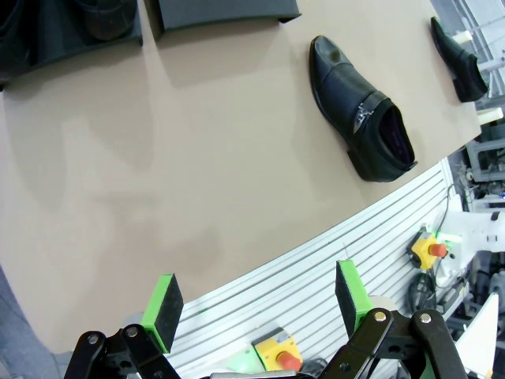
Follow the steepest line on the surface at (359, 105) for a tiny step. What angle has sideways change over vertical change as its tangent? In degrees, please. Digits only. 37
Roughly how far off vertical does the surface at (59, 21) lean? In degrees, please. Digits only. 77
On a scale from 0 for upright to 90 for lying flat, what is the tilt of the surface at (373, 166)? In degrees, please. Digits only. 8
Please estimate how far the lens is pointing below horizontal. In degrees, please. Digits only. 69
